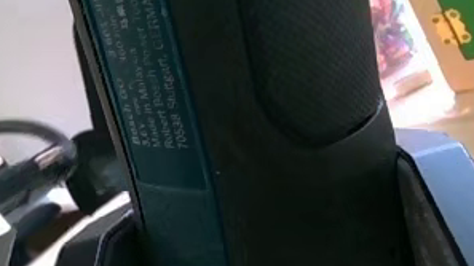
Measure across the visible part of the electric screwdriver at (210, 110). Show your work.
Real span: about 3.3 cm
Edge pixels: (113, 127), (379, 83)
Span in the image = sqrt((379 - 113)^2 + (127 - 83)^2) = 270 px
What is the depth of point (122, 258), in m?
0.08
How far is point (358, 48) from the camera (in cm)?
7.3
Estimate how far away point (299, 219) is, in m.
0.07
